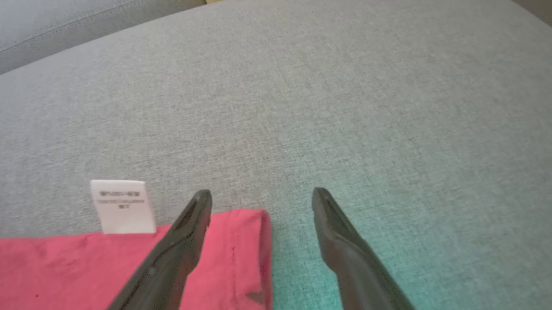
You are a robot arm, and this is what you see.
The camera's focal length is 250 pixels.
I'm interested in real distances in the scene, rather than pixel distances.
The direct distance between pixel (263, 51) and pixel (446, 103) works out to thirteen centimetres.
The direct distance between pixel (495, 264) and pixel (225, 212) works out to thirteen centimetres.
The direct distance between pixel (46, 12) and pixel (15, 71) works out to twenty-one centimetres.
